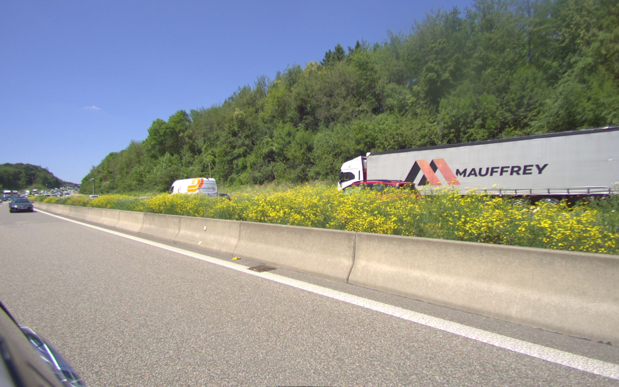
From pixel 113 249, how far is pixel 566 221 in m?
10.0

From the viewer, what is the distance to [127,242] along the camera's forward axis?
10.6 meters

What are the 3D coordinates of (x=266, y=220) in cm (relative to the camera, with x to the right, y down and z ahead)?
(-94, 67, 799)

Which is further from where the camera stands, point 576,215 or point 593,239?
point 576,215

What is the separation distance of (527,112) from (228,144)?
51.8 m

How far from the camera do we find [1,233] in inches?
535

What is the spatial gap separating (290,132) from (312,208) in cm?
4258

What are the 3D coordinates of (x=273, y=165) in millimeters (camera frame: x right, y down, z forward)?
(-4417, -3601, 44897)

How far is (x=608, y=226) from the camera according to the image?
375cm

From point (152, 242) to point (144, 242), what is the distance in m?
0.25

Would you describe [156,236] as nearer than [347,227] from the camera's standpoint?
No

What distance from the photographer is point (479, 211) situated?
4.75m

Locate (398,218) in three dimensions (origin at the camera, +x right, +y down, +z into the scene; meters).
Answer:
(1.70, 0.45, 5.82)

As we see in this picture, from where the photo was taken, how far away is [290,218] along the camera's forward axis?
23.3ft

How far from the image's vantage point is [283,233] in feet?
22.0

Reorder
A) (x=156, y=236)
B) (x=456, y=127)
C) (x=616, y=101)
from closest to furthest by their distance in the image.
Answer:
(x=156, y=236), (x=616, y=101), (x=456, y=127)

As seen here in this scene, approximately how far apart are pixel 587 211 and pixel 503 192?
0.96 metres

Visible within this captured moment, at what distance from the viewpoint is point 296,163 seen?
44.4m

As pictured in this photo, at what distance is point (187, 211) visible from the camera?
11.0m

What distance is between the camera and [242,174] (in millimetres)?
60448

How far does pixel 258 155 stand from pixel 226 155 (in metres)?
13.9

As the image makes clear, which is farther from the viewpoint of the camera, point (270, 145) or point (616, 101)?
point (270, 145)

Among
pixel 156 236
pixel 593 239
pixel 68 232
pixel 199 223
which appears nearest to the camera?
pixel 593 239
